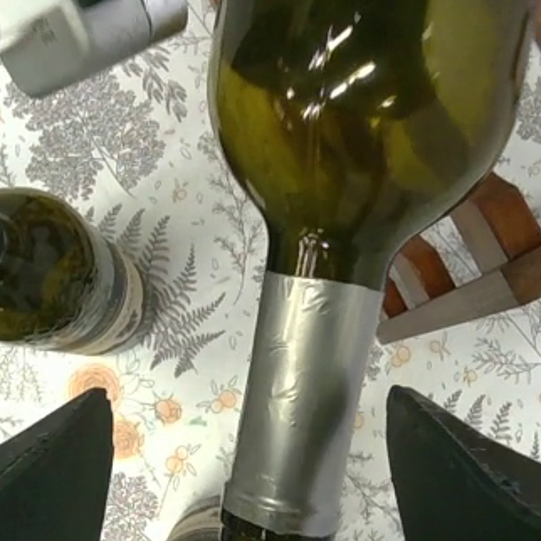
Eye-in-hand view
range to the green wine bottle at (368, 63) from gripper tips (cm)	7.6
